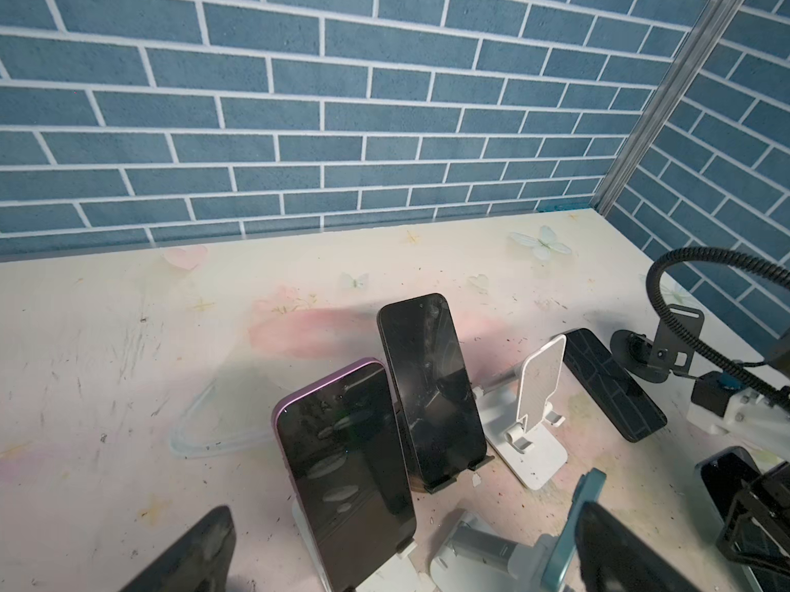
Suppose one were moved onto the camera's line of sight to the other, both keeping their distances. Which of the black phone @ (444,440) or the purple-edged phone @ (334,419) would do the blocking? the purple-edged phone
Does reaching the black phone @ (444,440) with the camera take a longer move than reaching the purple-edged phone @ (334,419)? yes
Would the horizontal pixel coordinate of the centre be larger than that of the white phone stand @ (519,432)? no
